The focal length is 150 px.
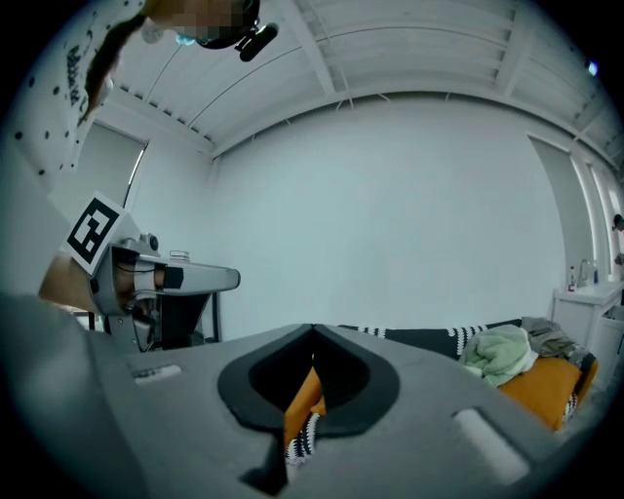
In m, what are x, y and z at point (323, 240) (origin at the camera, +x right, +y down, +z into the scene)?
(0.073, -0.074, 1.084)

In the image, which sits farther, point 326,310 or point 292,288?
point 292,288

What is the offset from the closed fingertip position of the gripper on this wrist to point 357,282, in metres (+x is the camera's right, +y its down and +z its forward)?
(0.302, 0.161, 0.848)

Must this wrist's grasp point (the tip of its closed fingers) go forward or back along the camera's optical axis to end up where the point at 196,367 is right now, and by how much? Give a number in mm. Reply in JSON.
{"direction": "back", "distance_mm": 58}

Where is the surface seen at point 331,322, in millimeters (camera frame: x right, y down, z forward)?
(125, 511, 982)

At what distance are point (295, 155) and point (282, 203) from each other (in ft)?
1.704

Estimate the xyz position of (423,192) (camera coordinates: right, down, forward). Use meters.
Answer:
(0.763, -0.401, 0.843)

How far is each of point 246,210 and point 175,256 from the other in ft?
2.760

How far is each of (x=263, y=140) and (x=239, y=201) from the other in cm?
83.1

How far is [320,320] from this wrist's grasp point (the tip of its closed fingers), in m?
1.016

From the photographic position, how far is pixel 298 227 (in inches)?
46.26

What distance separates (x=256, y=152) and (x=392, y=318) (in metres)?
2.134

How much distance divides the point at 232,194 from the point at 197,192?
0.644 metres

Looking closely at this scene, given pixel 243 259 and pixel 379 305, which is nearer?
pixel 379 305

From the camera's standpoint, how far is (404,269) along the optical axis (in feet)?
2.793

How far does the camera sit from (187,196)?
5.025ft

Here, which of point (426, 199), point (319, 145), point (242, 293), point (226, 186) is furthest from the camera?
point (226, 186)

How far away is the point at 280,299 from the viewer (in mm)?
1159

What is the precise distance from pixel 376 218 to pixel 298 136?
1194 mm

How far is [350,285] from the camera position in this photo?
0.968 m

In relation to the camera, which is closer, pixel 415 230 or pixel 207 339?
pixel 415 230

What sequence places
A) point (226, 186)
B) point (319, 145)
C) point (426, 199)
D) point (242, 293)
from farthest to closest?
point (226, 186)
point (242, 293)
point (319, 145)
point (426, 199)

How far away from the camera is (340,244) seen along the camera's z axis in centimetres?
102.9

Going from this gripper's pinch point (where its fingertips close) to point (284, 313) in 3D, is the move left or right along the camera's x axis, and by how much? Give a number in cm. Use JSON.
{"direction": "left", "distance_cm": 23.0}

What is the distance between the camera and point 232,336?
1338 millimetres

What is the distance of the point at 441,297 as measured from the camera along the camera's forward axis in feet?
2.399

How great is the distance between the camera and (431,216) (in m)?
0.811
